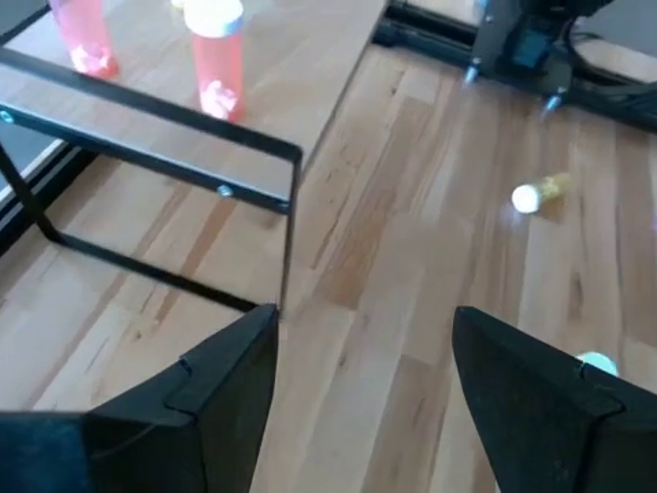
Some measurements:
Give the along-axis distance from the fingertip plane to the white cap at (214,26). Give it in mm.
128 millimetres
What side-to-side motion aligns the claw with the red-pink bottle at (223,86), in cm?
7.0 centimetres to the left
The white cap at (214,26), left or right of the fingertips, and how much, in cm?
6.6 centimetres to the left
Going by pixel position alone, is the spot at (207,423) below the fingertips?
yes
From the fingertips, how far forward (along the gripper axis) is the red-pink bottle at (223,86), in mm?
155 millimetres
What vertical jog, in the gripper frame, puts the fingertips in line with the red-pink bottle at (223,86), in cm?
5.7 centimetres up
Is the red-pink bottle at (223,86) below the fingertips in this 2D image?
no
